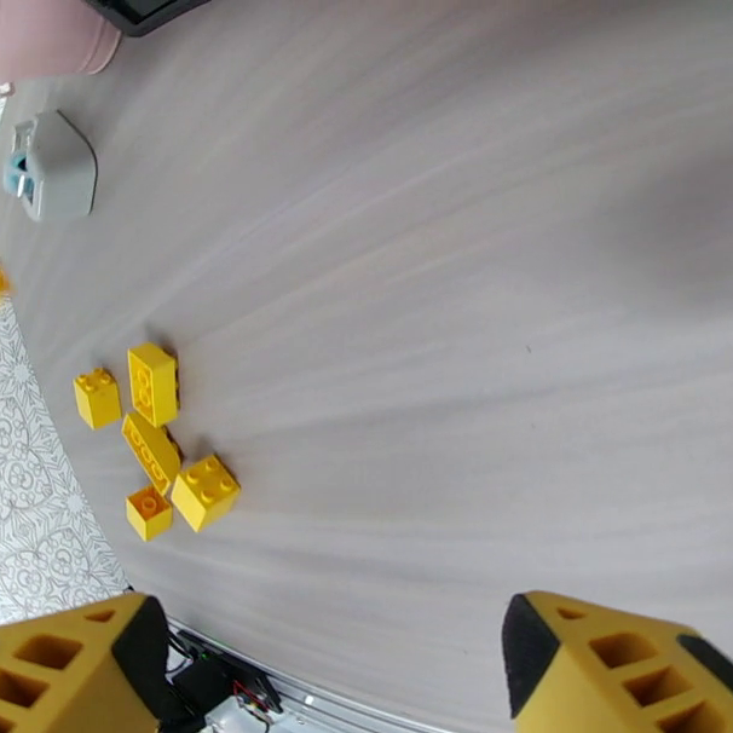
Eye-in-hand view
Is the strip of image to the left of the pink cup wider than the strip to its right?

no

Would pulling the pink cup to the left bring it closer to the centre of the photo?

no

